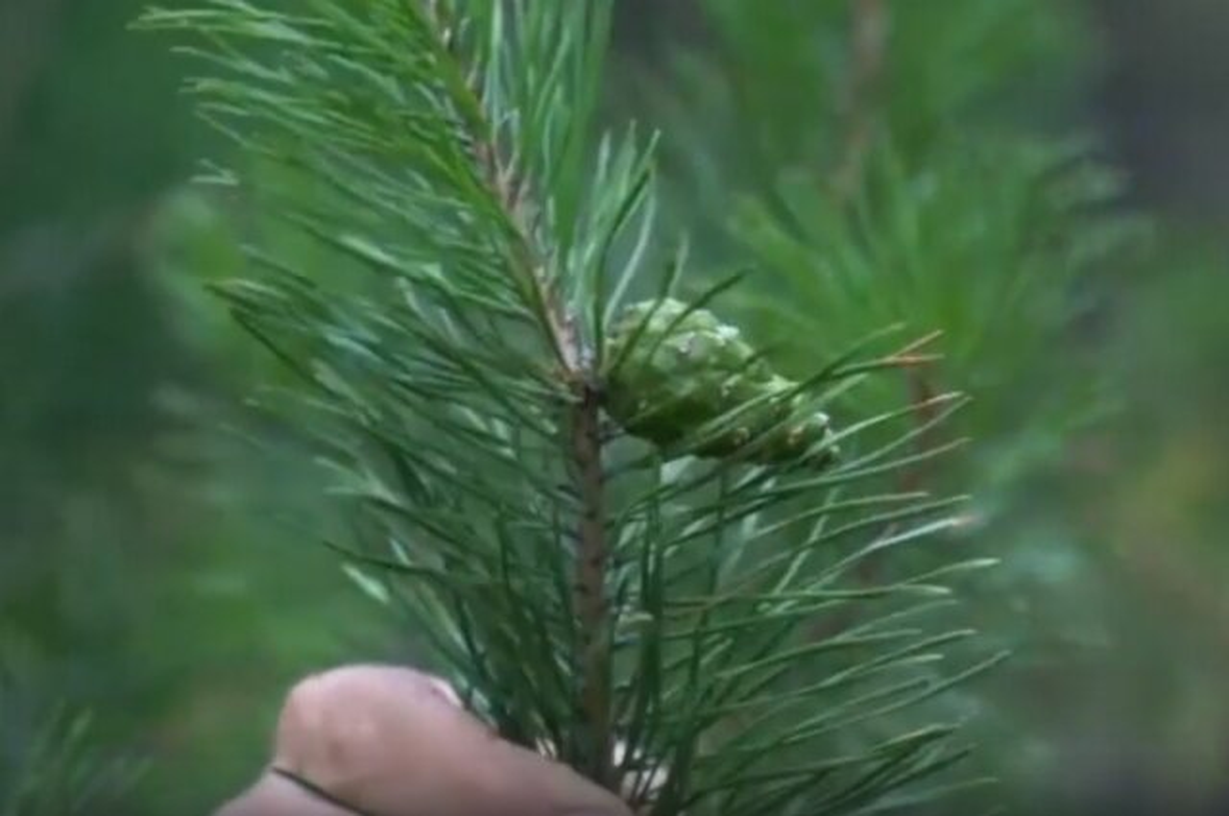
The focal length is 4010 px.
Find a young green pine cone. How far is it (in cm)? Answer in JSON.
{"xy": [705, 390], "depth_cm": 60.1}
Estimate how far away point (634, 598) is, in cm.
63.0
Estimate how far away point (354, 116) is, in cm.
60.8
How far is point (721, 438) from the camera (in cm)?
60.2
